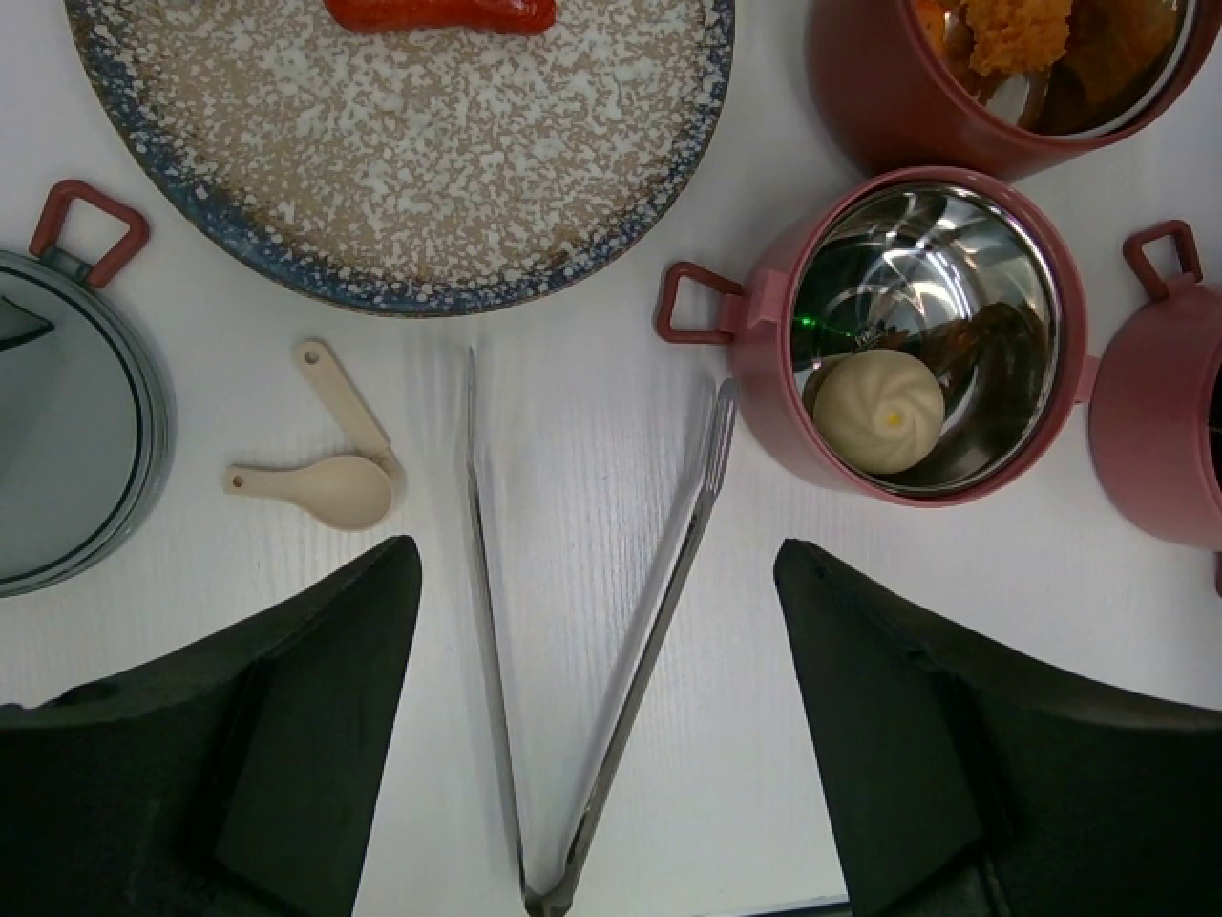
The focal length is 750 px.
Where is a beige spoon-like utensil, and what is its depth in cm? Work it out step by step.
Pixel: (346, 491)
Edges: (230, 492), (394, 492)
Apparent span = 394 - 230 = 164 px
Real span ~ 7.3 cm
Distance from the camera = focal length * real span / apparent span = 750 * 7.3 / 164 = 33.4 cm
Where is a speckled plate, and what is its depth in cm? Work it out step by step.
Pixel: (447, 170)
Edges: (136, 158), (699, 158)
Apparent span = 699 - 136 = 563 px
Real span ~ 23.4 cm
Distance from the camera = focal length * real span / apparent span = 750 * 23.4 / 563 = 31.2 cm
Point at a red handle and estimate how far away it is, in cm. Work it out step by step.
Pixel: (1177, 230)
Edges: (1150, 227), (1179, 285)
Apparent span = sqrt((1179 - 1150)**2 + (285 - 227)**2) = 65 px
Real span ~ 3.5 cm
Distance from the camera = focal length * real span / apparent span = 750 * 3.5 / 65 = 40.4 cm
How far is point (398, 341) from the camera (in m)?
0.34
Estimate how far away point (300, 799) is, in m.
0.09
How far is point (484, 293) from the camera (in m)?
0.33
